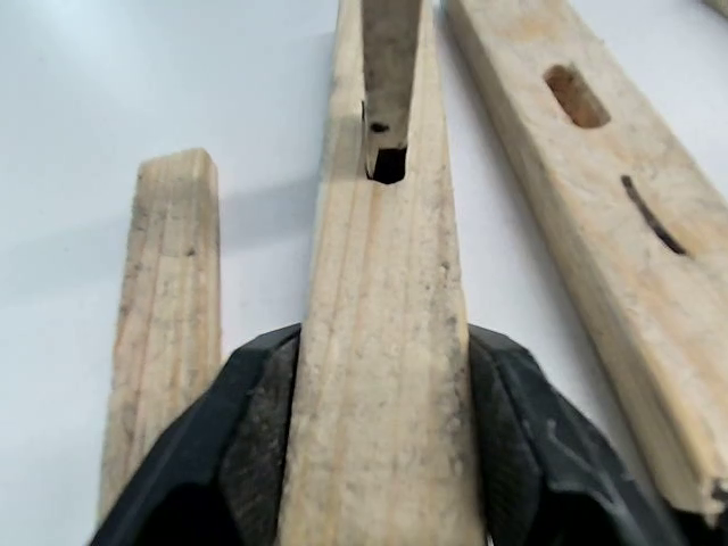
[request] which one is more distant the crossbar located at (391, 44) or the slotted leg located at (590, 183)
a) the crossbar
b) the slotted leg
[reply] b
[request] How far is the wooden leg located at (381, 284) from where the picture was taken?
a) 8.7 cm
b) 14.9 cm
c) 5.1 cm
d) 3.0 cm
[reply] a
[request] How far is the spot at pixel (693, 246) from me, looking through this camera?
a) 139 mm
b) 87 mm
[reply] b
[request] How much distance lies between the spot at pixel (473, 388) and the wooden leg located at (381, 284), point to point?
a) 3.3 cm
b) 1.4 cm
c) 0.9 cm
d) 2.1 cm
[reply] a
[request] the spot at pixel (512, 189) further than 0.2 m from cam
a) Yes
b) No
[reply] b
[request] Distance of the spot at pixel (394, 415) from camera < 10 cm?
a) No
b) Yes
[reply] b
